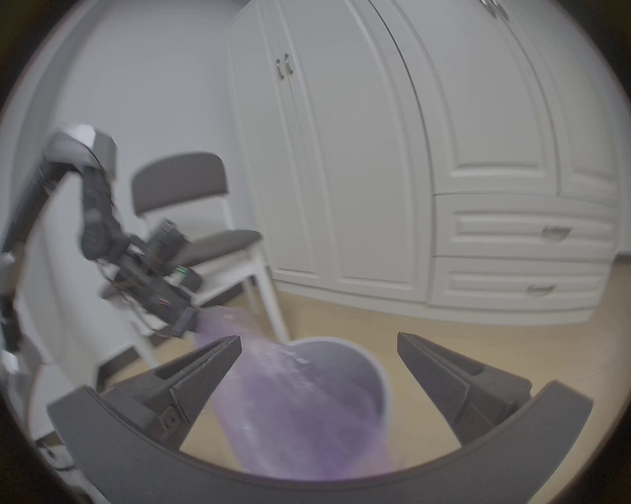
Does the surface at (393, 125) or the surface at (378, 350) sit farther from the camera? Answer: The surface at (378, 350).
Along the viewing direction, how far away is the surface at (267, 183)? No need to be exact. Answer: 73 centimeters.
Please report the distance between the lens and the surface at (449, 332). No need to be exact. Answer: 46 centimeters.
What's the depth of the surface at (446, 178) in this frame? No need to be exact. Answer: 37 centimeters.
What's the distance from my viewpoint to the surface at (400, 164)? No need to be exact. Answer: 42 centimeters.
